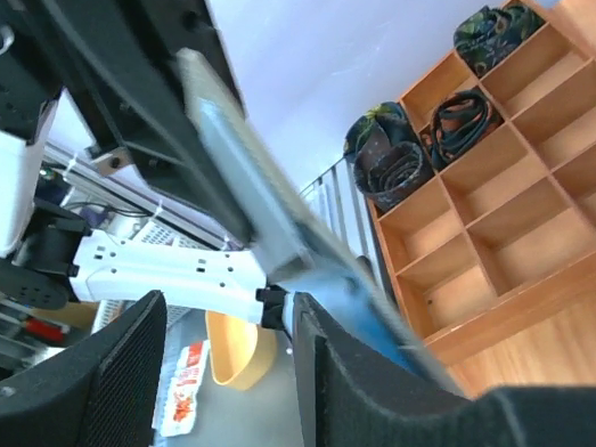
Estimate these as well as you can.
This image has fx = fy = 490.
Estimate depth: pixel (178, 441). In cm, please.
75.2
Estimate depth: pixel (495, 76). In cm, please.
55.4
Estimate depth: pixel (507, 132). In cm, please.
50.1
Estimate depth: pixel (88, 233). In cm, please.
48.9
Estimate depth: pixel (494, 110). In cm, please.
50.3
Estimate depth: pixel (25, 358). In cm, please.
382.9
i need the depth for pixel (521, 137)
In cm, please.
47.8
